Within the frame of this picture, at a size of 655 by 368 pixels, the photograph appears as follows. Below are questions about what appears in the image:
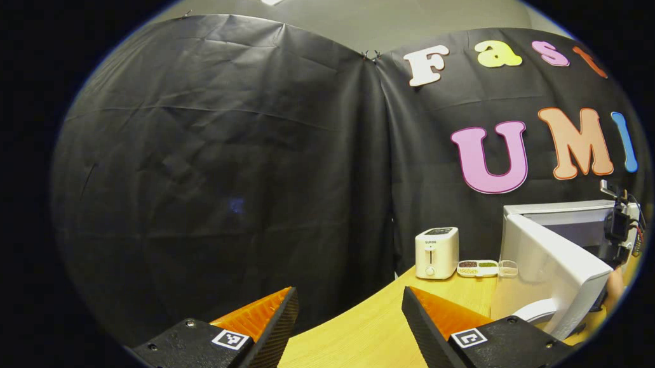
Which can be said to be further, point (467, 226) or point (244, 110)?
point (467, 226)

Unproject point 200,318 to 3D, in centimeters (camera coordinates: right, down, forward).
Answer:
(-32.2, 34.9, 31.1)

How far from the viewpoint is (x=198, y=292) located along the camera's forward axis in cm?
33.5

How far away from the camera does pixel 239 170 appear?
1.527 ft

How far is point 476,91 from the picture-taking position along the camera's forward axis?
57.8 centimetres

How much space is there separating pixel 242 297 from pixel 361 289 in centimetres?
44.2

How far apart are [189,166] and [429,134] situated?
861mm

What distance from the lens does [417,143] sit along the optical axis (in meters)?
0.82

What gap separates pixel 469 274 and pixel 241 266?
0.64 metres

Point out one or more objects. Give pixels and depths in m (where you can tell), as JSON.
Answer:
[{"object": "wooden table", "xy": [362, 349], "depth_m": 0.223}, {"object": "white microwave", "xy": [568, 217]}, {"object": "clear cup", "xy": [507, 268]}, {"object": "white toaster", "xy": [436, 252], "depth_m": 0.490}, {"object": "small divided tray", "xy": [478, 267], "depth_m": 0.466}]

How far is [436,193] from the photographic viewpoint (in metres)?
0.74

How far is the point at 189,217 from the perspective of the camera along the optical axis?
367mm

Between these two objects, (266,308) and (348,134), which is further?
(348,134)

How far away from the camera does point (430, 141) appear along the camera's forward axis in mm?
767

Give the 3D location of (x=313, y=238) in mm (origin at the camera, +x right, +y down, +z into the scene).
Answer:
(-42, 176, 564)

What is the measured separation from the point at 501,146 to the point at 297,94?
2.421 feet

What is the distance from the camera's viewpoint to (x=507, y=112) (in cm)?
47.7

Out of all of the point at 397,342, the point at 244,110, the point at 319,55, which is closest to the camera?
the point at 397,342
